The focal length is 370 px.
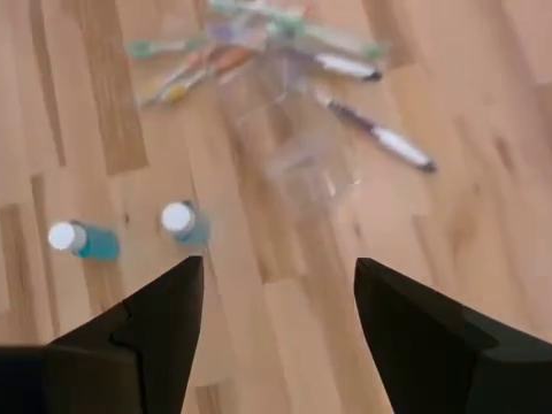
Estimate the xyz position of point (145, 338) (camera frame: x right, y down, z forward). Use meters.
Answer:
(-0.022, 0.022, 0.061)

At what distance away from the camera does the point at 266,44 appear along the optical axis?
38.7 cm

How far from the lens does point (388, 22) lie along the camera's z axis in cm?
40.2

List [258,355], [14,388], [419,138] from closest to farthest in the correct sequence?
[14,388]
[258,355]
[419,138]

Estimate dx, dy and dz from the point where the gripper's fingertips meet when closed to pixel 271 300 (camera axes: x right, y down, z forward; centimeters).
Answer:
(-0.6, 7.1, 25.2)

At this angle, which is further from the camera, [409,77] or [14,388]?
[409,77]

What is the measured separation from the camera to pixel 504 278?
14.17 inches

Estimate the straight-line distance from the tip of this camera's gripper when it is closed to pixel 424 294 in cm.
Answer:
4.1

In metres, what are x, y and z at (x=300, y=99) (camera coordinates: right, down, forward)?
(0.025, -0.111, 0.391)

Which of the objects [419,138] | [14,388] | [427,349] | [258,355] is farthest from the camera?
[419,138]

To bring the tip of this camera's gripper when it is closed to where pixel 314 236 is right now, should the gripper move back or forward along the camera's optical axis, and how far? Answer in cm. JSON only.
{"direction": "forward", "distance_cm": 26.1}

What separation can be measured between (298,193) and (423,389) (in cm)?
30.6

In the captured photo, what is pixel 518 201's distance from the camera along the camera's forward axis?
0.370 m

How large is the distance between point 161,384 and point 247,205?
310 mm

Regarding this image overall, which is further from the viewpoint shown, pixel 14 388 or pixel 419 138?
pixel 419 138

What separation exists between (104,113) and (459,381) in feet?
1.375

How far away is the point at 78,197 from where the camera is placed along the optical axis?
38.2cm

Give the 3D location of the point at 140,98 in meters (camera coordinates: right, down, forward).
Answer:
(-0.148, -0.119, 0.397)

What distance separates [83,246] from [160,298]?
10.52 inches

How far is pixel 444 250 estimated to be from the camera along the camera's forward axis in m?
0.365

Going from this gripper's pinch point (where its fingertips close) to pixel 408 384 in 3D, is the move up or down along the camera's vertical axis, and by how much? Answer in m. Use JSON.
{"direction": "down", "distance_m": 0.018}

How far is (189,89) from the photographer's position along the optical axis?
0.397 metres

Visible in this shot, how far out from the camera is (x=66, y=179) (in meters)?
0.385

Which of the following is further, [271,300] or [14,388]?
[271,300]

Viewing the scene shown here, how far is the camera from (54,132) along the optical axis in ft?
1.293

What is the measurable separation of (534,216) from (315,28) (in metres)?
0.276

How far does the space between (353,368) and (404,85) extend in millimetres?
281
